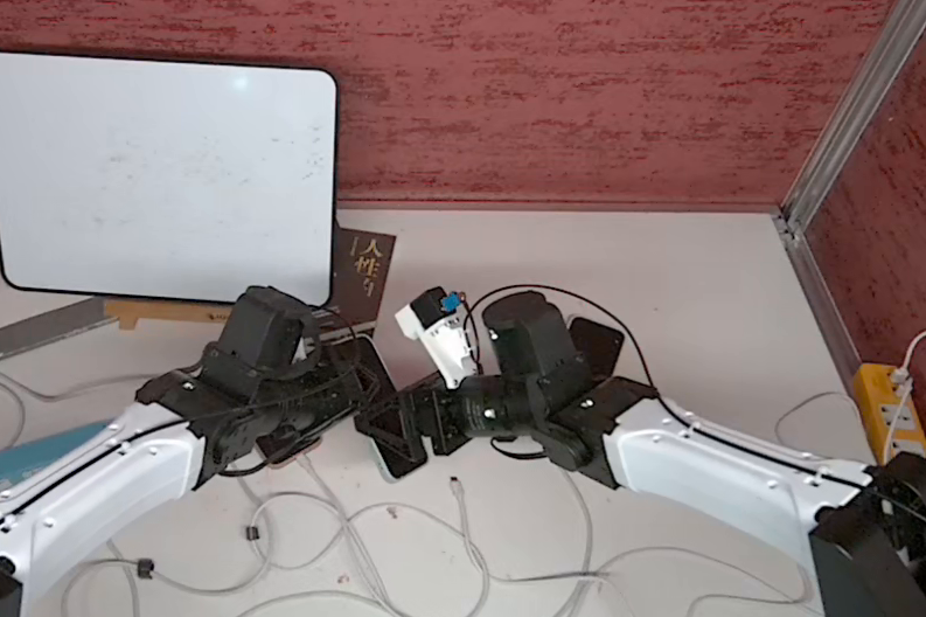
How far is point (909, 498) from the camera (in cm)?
48.2
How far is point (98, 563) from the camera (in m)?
0.878
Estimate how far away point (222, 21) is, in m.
1.032
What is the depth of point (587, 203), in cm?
127.0
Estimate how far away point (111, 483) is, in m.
0.535
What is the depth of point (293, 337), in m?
0.693
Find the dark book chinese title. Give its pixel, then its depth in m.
(363, 256), 1.160 m
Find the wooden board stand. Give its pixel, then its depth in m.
(129, 313), 1.088 m
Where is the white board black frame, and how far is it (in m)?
(110, 175), 1.007 m
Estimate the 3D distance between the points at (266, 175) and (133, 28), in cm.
26.0
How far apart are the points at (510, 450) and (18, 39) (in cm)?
77.6
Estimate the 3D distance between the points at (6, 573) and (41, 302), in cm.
69.6
